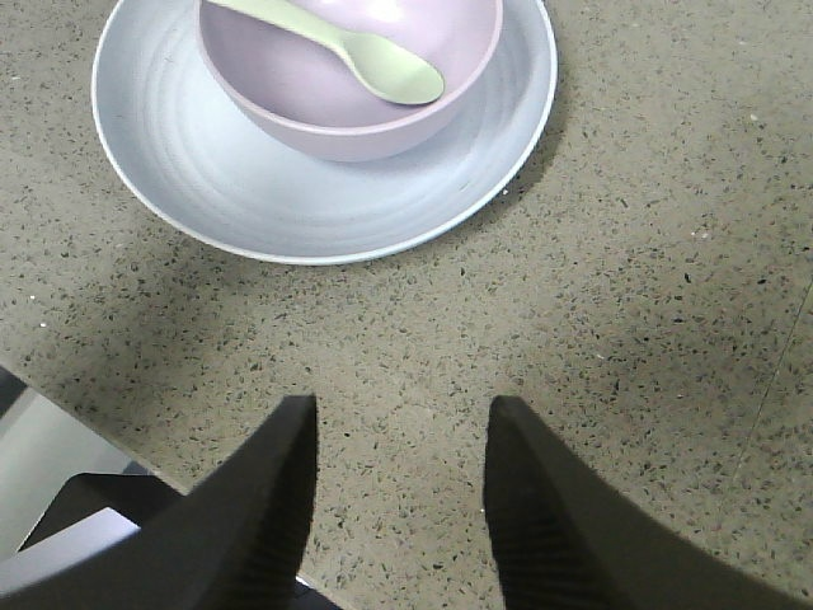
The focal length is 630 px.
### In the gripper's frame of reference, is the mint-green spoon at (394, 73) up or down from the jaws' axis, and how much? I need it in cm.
Up by 6 cm

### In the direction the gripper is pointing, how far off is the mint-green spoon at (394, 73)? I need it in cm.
24 cm

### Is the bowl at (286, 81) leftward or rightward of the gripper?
Left

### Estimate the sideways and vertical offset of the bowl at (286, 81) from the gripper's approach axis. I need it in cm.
Left by 6 cm; up by 5 cm

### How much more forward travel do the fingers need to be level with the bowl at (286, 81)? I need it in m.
0.24 m

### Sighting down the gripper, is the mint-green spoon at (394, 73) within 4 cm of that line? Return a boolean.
False

